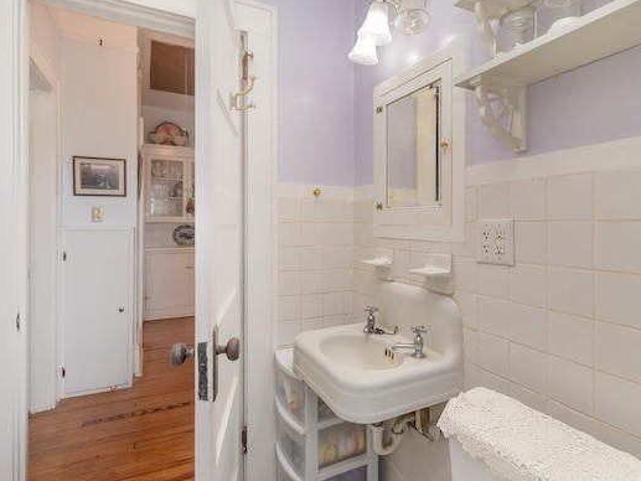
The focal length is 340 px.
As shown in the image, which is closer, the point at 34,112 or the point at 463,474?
the point at 463,474

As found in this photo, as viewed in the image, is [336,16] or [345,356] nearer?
[345,356]

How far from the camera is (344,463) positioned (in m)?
1.30

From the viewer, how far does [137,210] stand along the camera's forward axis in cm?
261

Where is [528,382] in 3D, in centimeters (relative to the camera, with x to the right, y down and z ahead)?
(54, 36, 86)

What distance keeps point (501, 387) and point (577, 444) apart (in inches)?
14.8

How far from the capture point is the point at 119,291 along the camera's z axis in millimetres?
2541

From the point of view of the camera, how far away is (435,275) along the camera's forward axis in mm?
1092

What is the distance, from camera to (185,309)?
4.41m

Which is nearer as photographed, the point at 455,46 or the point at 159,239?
the point at 455,46

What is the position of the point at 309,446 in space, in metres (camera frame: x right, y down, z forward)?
(-0.04, 0.73, 1.22)

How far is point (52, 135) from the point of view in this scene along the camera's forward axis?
2282 mm

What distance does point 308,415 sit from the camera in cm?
123

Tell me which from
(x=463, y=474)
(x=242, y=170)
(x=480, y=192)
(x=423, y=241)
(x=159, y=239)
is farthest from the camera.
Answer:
(x=159, y=239)

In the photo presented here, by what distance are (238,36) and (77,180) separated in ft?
6.05

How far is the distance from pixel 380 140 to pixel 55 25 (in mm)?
2372

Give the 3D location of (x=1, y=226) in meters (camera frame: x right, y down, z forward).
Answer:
(-1.05, -0.05, 1.16)

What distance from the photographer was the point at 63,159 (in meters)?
2.41

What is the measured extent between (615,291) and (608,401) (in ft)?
0.76

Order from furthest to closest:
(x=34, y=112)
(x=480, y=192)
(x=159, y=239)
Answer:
(x=159, y=239)
(x=34, y=112)
(x=480, y=192)

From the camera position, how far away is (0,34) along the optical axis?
1.12m

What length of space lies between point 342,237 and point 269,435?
936 mm

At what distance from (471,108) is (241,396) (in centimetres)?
141
